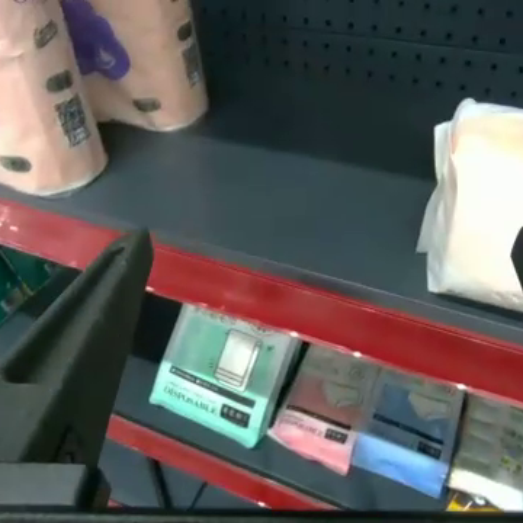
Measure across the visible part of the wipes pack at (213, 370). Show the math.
Actual size ~ 17.9 cm
Edges: (166, 352), (276, 394)
Apparent size = sqrt((276 - 166)**2 + (394 - 352)**2) = 118 px
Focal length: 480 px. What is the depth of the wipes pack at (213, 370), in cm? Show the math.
Depth = focal length * actual size / apparent size = 480 * 17.9 / 118 = 72.8 cm
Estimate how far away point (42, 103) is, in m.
0.35
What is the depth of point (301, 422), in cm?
66.1
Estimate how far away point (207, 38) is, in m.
0.57
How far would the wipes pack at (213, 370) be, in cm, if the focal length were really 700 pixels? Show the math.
Depth = focal length * actual size / apparent size = 700 * 17.9 / 118 = 106.2 cm
